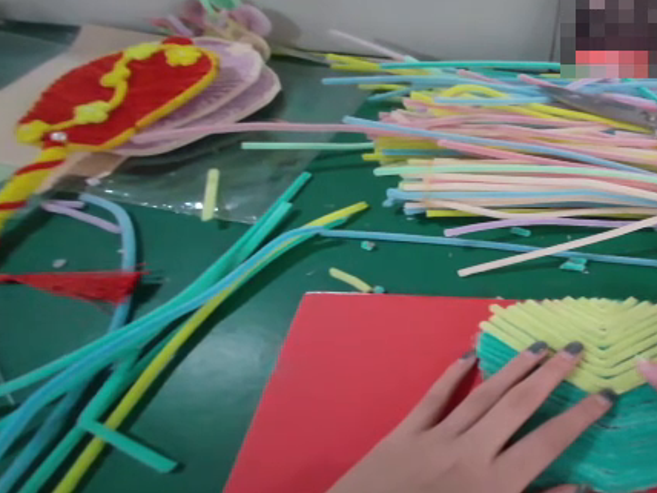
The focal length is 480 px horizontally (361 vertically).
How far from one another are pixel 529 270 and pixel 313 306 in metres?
0.13

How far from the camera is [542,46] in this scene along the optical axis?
0.39 metres

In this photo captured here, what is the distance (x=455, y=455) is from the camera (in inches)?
8.04

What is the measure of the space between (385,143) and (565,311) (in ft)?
0.66

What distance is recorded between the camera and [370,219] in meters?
0.35

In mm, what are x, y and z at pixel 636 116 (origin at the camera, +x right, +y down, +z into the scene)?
(213, -131, 299)

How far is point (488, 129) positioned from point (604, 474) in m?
0.29

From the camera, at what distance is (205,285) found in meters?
0.33

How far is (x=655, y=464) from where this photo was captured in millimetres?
191

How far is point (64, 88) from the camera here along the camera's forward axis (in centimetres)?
46.6

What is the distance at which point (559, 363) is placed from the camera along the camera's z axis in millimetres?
225

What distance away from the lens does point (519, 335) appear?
25.0cm

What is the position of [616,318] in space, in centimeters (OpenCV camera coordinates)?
(15.5, 5.6, 23.7)

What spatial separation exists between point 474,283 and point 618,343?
0.335 ft

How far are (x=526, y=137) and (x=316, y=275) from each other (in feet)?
0.61

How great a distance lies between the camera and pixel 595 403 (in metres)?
0.21

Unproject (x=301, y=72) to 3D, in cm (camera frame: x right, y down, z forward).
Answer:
(-2.1, -20.5, 47.3)
